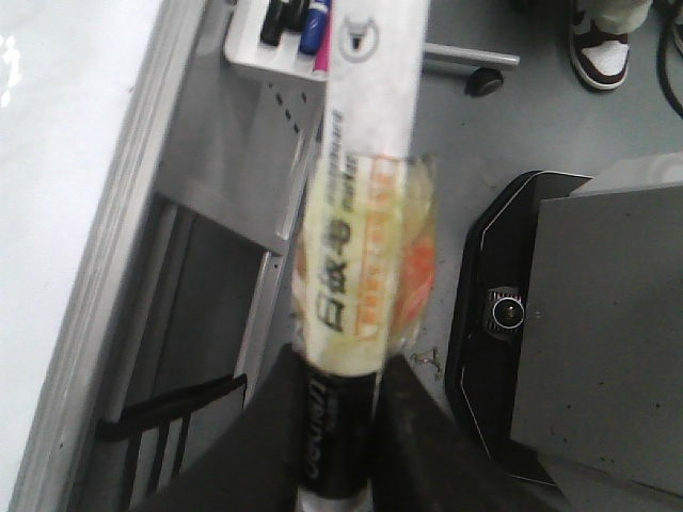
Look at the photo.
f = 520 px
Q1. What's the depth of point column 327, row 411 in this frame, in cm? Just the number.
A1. 9.9

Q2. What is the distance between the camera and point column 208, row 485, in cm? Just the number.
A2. 6.5

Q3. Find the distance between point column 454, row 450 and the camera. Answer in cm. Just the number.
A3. 7.5

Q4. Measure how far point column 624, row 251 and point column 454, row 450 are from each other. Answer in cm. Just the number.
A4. 60.6

